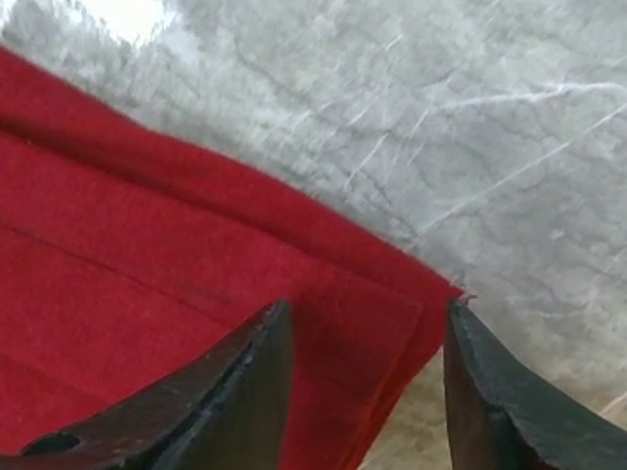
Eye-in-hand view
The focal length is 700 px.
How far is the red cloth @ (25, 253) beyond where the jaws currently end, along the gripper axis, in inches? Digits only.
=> 0.5
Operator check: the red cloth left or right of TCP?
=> left
